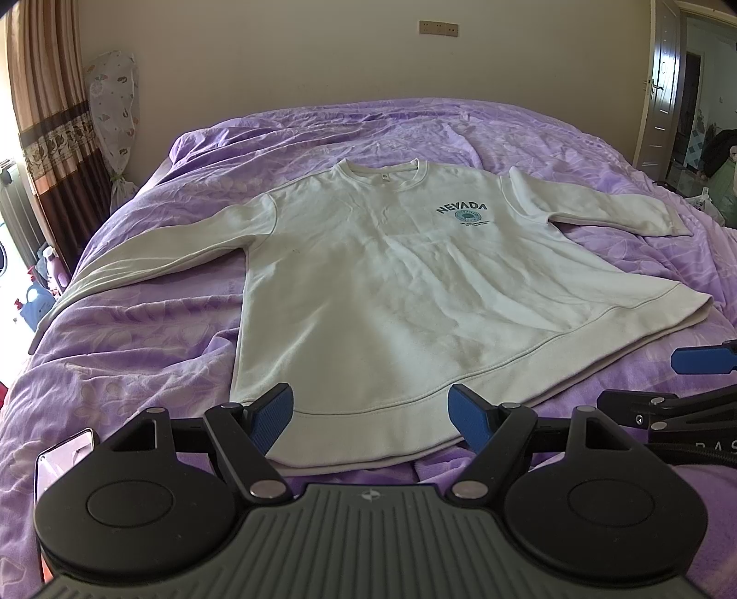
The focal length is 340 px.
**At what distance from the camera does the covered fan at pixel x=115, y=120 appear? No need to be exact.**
130 cm

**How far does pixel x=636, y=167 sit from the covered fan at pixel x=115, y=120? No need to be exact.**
378 cm

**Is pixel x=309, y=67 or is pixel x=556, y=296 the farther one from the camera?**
pixel x=309, y=67

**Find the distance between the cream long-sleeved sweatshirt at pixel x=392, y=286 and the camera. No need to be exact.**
39 cm

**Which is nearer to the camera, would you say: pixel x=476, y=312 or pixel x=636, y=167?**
pixel x=476, y=312

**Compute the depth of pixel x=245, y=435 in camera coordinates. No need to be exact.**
8 cm

